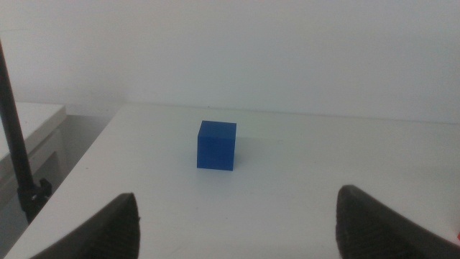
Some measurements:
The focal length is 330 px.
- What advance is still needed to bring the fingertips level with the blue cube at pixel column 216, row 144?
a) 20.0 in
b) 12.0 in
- b)
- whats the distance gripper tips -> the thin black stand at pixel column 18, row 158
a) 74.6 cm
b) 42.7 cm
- b)
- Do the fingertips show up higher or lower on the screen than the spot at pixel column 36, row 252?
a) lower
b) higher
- b)
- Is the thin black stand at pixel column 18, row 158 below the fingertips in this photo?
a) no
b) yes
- a)
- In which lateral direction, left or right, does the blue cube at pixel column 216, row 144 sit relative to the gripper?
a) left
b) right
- a)
